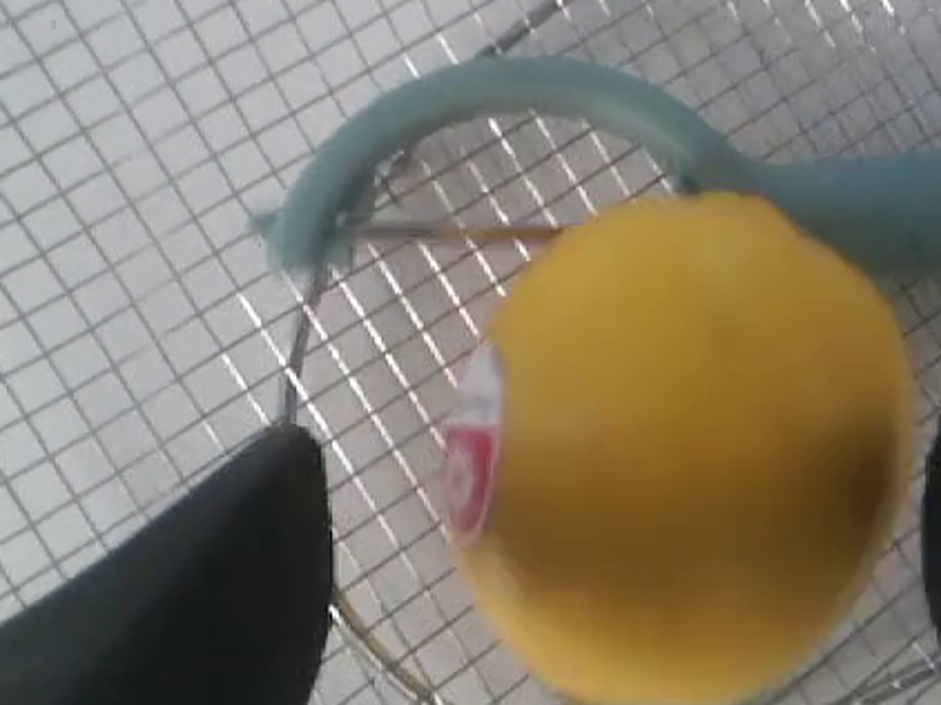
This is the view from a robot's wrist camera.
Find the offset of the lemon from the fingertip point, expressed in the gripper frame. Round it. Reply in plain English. About 0 cm to the right, 0 cm down and 1 cm back.
